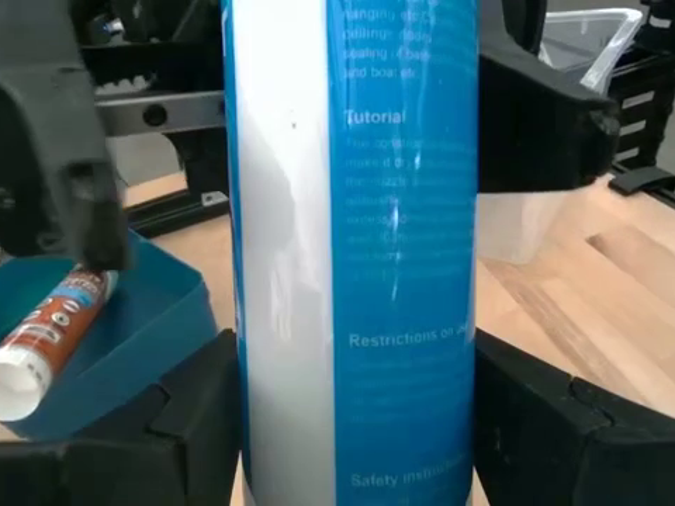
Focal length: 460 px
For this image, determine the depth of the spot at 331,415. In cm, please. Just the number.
7.3

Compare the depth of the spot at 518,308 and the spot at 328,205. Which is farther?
spot at 518,308

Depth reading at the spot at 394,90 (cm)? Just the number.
7.0

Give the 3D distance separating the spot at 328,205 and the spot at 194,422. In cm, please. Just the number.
3.7

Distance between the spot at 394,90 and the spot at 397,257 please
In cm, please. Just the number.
2.5

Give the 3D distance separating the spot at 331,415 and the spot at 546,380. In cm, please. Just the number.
3.5

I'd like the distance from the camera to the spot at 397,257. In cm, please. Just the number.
7.2

